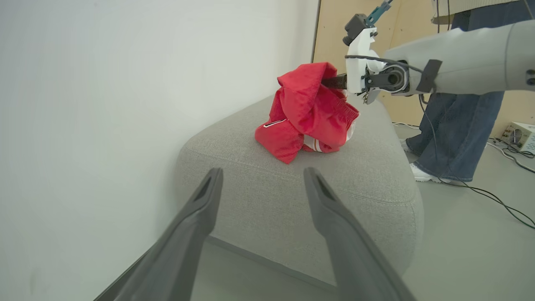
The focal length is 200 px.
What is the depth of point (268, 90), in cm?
101.2
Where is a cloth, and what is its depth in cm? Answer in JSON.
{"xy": [309, 124], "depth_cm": 37.2}
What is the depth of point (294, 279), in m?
0.535
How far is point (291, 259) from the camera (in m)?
0.415
